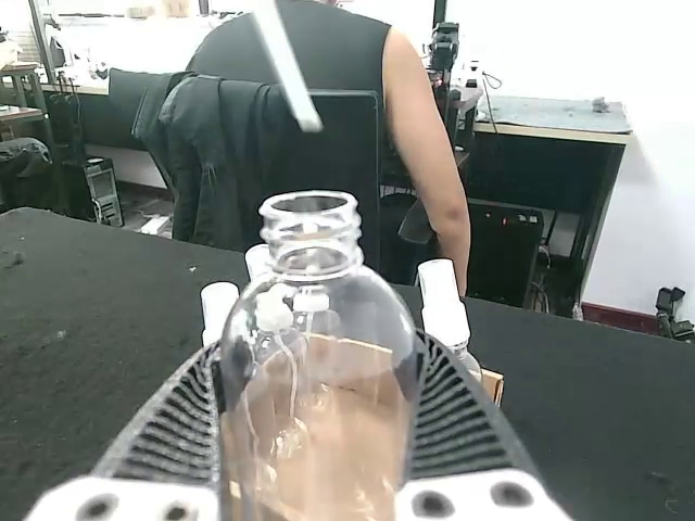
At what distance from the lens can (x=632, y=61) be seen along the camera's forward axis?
1529 millimetres

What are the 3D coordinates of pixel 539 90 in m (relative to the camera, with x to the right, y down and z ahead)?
(0.680, -0.563, 1.688)

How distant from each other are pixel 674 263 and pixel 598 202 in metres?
0.316

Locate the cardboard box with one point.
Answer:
[489,382]

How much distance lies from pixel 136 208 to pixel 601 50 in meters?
2.010

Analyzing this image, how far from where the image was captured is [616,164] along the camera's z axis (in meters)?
1.589

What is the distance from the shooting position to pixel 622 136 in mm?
1435

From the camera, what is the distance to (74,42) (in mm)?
1919

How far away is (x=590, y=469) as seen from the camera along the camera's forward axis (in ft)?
1.015

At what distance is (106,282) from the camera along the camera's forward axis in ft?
1.627

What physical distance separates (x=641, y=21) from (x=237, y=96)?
55.42 inches

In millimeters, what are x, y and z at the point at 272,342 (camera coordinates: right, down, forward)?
(-15, 19, 110)

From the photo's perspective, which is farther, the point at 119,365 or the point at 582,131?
the point at 582,131

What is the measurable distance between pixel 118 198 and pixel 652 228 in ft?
6.783

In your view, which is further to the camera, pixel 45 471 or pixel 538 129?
pixel 538 129

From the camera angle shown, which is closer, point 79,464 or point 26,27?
point 79,464

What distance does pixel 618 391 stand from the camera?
368 mm

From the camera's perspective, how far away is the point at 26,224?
2.021 ft

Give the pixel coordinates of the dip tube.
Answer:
(285, 64)
